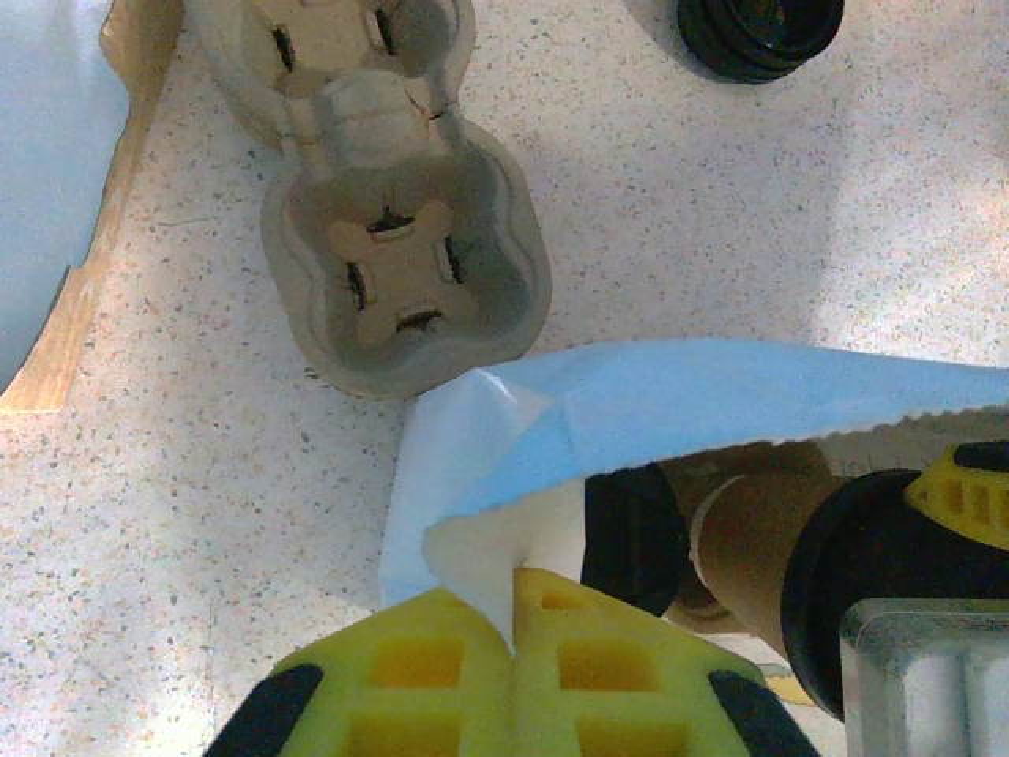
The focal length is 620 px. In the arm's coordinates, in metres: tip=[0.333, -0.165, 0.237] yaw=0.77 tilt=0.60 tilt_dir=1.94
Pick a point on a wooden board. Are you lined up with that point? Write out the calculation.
Wooden board: pixel (142, 27)
Going straight down, the gripper lands at: (399, 477)
Gap right in the image: about -0.113 m
Gap up in the image: about 0.191 m
Image right, in the arm's axes = (cos(yaw), sin(yaw)) = (cos(0.77), sin(0.77)) = (0.718, 0.696)
Image up, in the arm's axes = (-sin(yaw), cos(yaw)) = (-0.696, 0.718)
Move = gap right * image right + gap up * image up = -0.113 * (0.718, 0.696) + 0.191 * (-0.696, 0.718) = (-0.214, 0.058) m
Target = tip + move = (0.333, -0.165) + (-0.214, 0.058) = (0.119, -0.107) m
Distance to move = sqrt((-0.214)^2 + 0.058^2) = 0.222 m
Lined up (within 0.02 m)? 0.222 >= 0.02, so no
